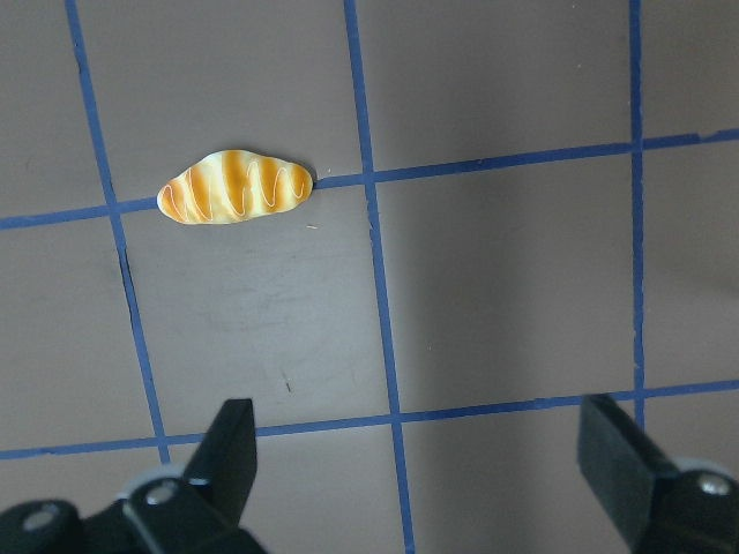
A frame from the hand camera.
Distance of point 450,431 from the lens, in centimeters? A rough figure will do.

55

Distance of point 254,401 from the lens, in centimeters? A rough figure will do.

54

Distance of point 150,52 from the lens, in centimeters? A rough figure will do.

47

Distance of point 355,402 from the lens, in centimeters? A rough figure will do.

54

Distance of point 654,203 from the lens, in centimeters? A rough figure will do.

49

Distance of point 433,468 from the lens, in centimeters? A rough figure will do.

56

